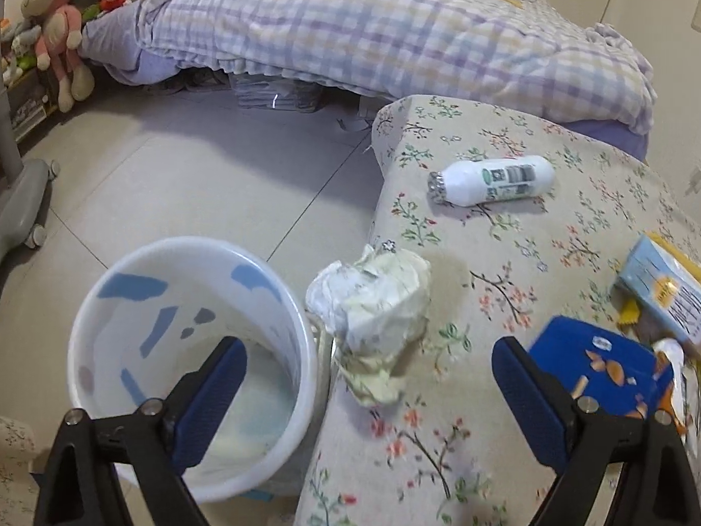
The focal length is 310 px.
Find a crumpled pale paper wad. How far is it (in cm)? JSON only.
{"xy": [374, 314], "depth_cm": 13.8}
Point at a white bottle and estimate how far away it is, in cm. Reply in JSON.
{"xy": [493, 181], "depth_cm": 23.0}
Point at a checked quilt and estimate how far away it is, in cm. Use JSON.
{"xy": [392, 36], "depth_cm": 41.0}
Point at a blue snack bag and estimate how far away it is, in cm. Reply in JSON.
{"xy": [600, 362], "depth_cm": 14.3}
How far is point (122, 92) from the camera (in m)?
0.884
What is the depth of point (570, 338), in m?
0.168
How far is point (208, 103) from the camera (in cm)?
84.2
